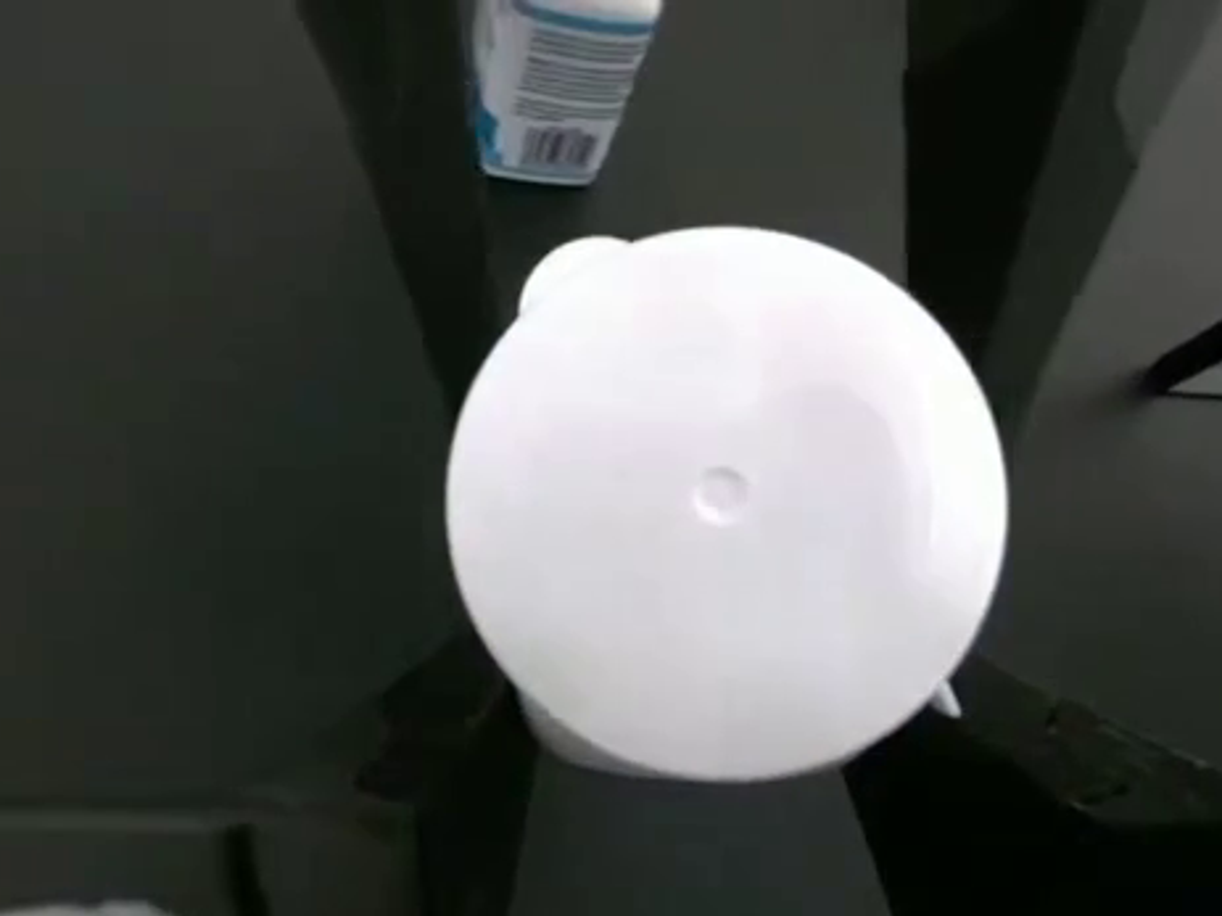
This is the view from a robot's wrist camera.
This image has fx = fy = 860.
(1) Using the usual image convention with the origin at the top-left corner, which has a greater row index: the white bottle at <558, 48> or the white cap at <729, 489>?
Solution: The white cap
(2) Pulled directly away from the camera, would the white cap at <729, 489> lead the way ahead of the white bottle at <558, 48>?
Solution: No
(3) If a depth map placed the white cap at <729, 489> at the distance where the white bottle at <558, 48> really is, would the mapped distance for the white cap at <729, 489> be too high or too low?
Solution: Too high
